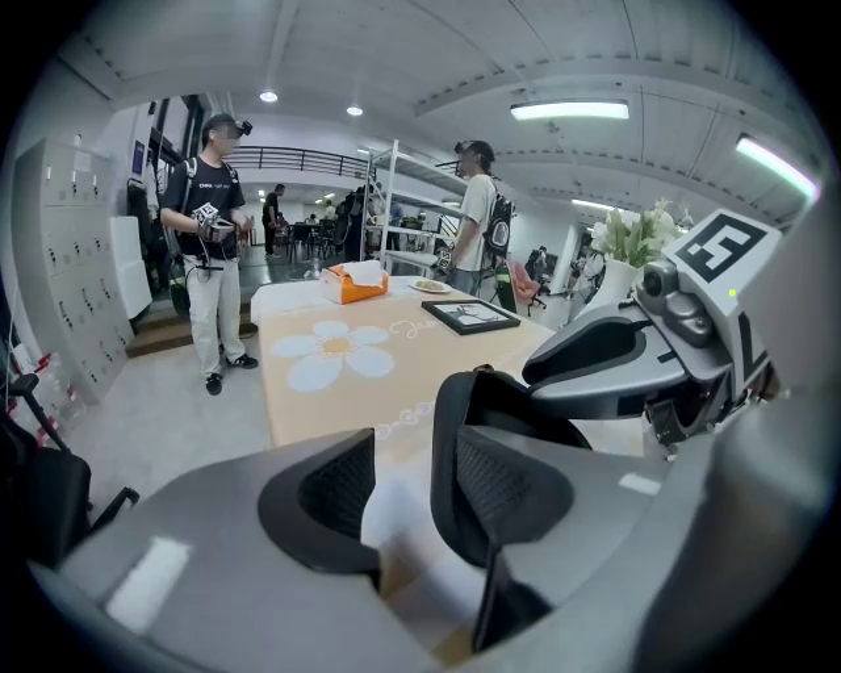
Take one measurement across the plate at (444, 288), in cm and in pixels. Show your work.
Real size ≈ 13.9 cm
Edge pixels: (410, 282), (450, 291)
Apparent size = √((450 - 410)² + (291 - 282)²) = 41 px
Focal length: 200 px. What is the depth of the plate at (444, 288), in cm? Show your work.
Depth = focal length · real size / apparent size = 200 · 13.9 / 41 = 67.8 cm
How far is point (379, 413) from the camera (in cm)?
19.2
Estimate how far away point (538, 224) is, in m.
4.32
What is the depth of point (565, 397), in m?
0.10
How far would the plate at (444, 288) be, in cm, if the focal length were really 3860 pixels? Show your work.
Depth = focal length · real size / apparent size = 3860 · 13.9 / 41 = 1308.6 cm
